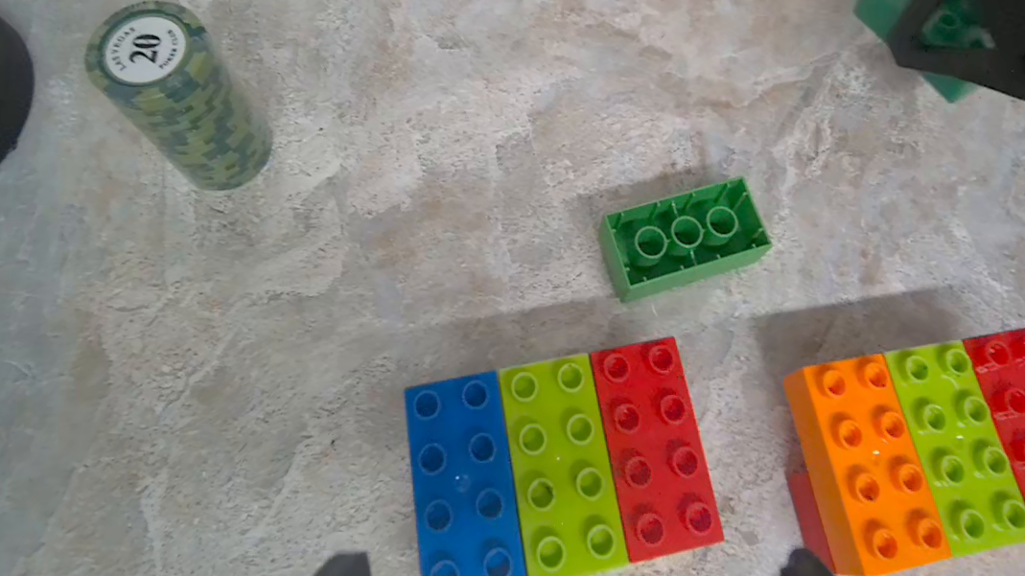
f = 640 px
Facing the same way as the lens, would the orange brick seen at (883,529) be off to your right or left?

right

If the wrist camera were rolled a half turn about its viewing axis before the shot, which side of the orange brick seen at (883,529) would the blue brick seen at (468,529) appear on, right or left?

right

